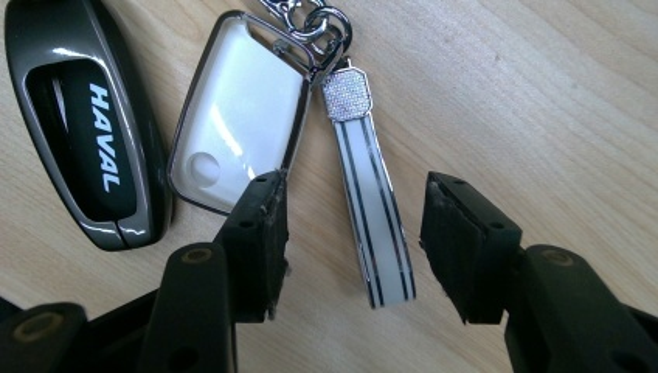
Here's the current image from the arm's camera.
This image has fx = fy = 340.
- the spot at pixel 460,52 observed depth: 12.6 centimetres
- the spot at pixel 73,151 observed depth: 11.8 centimetres
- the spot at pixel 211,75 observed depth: 11.3 centimetres
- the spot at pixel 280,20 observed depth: 12.1 centimetres
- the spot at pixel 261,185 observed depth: 9.0 centimetres
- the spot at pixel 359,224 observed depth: 12.1 centimetres
